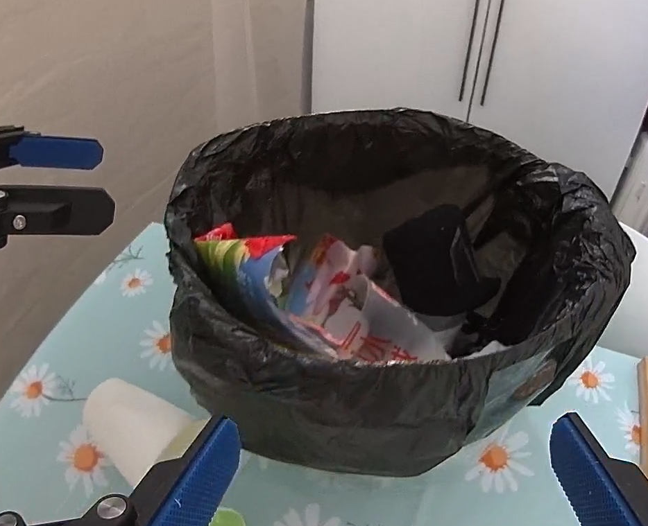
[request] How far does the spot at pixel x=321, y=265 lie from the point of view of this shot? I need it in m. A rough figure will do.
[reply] Somewhere near 0.33 metres.
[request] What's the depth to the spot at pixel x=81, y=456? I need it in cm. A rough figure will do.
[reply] Maybe 30 centimetres.
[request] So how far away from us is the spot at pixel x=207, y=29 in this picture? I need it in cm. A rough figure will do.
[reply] Approximately 77 centimetres.
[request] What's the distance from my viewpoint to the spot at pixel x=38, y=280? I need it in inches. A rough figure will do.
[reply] 23 inches from the camera.
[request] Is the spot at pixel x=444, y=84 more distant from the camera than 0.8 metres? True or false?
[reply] true
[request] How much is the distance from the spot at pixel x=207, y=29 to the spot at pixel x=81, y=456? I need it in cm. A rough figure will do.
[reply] They're about 80 centimetres apart.
